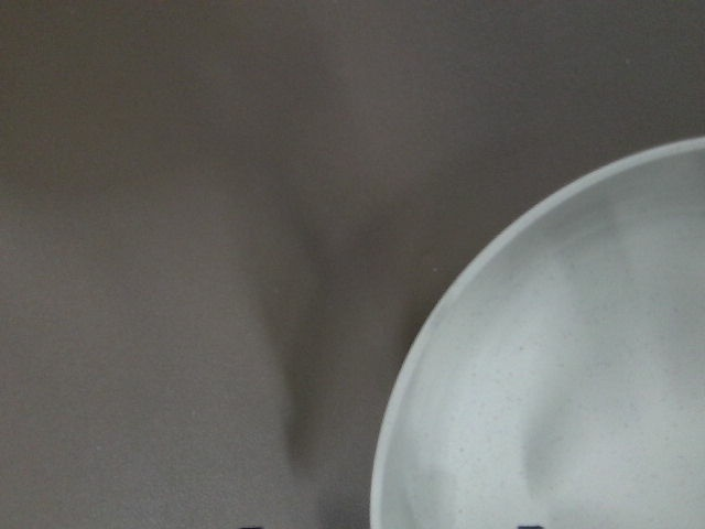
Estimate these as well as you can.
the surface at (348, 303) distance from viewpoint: 0.160 m
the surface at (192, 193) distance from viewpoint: 0.156 m
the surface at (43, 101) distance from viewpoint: 0.152 m
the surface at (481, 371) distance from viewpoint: 0.157 m
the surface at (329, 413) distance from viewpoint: 0.164 m
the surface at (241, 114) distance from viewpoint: 0.153 m
